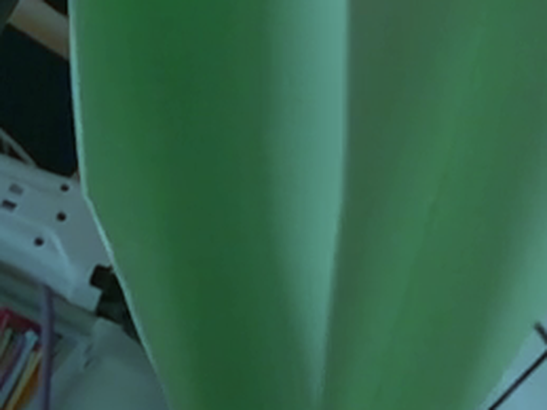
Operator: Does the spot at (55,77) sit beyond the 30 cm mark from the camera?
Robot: yes
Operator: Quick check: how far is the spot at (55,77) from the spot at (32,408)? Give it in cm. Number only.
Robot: 37.2
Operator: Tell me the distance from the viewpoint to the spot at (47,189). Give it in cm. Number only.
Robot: 47.3
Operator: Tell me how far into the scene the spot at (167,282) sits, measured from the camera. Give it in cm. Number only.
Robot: 8.9
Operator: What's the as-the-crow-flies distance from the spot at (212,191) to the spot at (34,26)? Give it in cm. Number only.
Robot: 67.7
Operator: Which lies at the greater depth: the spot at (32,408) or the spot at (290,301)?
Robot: spot at (32,408)
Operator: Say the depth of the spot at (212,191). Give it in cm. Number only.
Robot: 8.7
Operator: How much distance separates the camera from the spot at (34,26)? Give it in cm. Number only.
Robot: 71.5
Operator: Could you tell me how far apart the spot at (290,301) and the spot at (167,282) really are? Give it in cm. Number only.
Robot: 1.3
